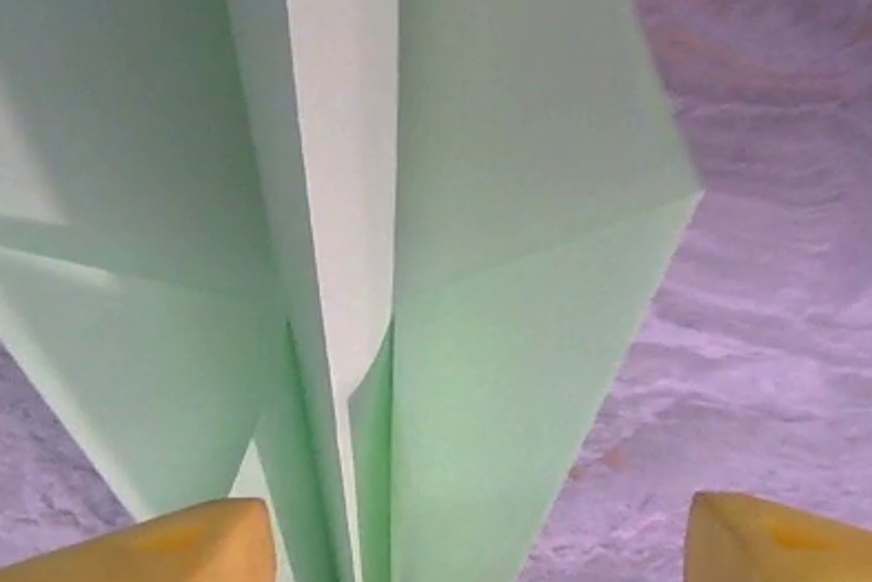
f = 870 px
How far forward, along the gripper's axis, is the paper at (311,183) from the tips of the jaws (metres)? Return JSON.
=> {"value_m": 0.048}
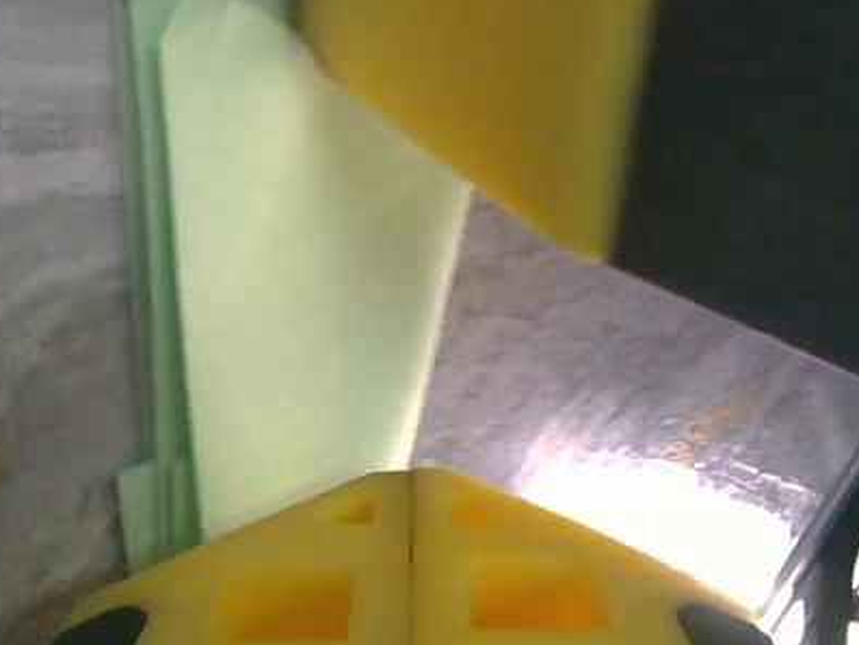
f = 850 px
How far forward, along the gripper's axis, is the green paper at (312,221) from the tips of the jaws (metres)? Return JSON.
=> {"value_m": 0.018}
